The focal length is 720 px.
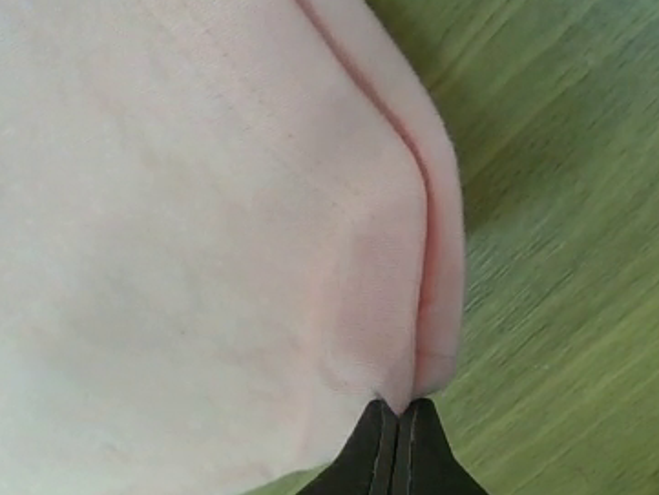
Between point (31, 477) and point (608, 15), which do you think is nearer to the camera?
point (608, 15)

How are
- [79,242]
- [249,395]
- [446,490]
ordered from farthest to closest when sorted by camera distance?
1. [249,395]
2. [79,242]
3. [446,490]

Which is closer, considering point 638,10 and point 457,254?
point 638,10

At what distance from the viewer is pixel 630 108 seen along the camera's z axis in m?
0.14

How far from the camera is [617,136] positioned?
5.79 inches

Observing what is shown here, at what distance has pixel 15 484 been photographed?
0.763 feet

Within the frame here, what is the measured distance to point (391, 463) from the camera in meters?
0.11

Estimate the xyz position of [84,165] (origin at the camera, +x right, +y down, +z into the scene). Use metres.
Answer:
(-0.053, -0.017, 0.168)

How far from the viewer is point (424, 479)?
0.10m

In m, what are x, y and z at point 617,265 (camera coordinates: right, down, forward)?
(0.068, 0.004, 0.163)

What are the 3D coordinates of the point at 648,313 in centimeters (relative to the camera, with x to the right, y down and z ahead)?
(7.9, 1.6, 16.9)

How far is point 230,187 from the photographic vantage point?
165 millimetres

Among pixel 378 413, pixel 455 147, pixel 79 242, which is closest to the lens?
pixel 378 413

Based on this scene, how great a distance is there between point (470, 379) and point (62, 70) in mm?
118

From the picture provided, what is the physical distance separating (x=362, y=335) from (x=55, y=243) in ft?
0.25

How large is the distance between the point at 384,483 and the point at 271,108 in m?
0.09

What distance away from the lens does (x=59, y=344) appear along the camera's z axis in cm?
19.8

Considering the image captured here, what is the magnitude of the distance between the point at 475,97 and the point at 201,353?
3.85 inches

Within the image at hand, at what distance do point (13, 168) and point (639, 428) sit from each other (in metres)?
0.17

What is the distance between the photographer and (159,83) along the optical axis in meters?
0.15

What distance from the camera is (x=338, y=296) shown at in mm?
176

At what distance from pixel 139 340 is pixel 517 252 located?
10.0cm
